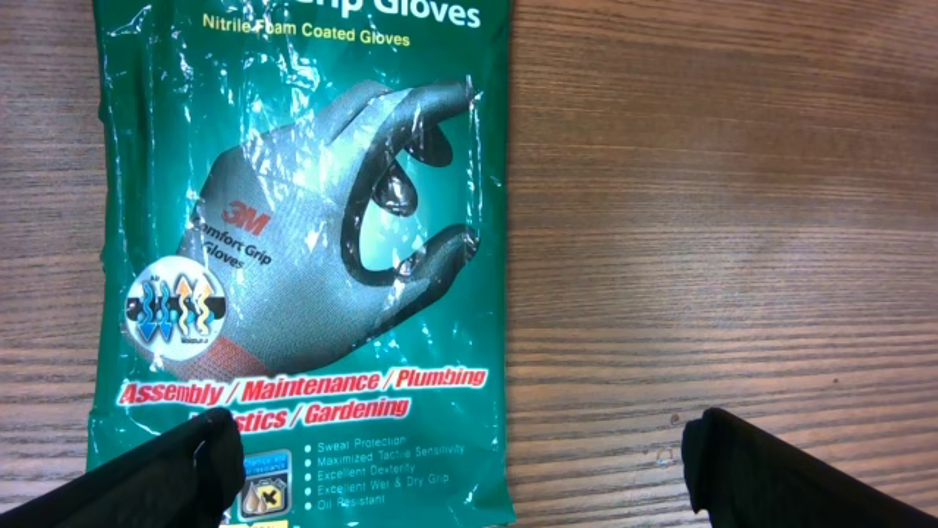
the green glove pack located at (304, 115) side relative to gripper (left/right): left
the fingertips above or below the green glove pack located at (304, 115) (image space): below
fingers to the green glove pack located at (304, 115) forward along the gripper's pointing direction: 8.8 centimetres
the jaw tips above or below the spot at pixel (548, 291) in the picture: below
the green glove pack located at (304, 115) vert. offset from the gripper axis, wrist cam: 4.8 centimetres up
